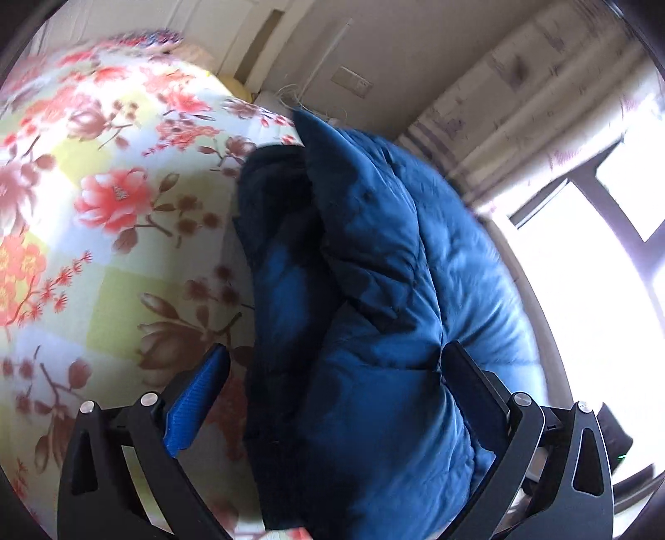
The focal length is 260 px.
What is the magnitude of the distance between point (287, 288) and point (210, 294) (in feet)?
0.229

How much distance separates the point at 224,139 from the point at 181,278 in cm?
19.8

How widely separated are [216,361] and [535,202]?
1.269 m

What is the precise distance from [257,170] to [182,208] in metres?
0.071

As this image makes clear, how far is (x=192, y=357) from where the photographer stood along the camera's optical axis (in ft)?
0.419

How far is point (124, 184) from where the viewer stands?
15.0cm

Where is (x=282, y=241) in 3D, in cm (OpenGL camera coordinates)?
(-2.7, 1.7, -13.1)

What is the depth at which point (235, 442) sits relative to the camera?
0.374ft

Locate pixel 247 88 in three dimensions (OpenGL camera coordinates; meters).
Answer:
(-0.354, 0.758, -0.792)

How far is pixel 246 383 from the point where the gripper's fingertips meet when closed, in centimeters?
5.8

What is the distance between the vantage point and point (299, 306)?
11.7cm

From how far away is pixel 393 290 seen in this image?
0.367ft

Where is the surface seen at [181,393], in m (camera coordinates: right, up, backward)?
(-0.052, -0.040, -0.068)

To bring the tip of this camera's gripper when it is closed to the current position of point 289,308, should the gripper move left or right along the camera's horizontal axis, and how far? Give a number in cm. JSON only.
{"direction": "left", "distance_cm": 2.1}

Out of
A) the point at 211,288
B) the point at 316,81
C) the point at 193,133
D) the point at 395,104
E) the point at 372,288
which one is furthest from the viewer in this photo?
the point at 395,104

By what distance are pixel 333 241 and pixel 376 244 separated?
0.069 feet

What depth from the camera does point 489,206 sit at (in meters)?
0.625

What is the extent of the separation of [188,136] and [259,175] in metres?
0.161

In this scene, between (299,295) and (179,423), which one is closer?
(179,423)

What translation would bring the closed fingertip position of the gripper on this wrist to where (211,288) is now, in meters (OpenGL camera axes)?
(-0.082, 0.026, -0.027)

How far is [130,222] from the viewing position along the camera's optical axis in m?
0.142

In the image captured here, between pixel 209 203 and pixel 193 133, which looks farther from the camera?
pixel 193 133

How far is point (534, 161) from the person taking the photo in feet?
1.592

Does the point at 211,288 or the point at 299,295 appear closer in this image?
the point at 299,295

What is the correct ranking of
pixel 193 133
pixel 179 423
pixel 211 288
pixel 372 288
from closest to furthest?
1. pixel 179 423
2. pixel 372 288
3. pixel 211 288
4. pixel 193 133

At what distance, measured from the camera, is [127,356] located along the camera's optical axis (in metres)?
0.104

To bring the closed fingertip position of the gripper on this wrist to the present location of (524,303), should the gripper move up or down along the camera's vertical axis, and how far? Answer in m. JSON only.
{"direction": "down", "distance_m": 0.042}
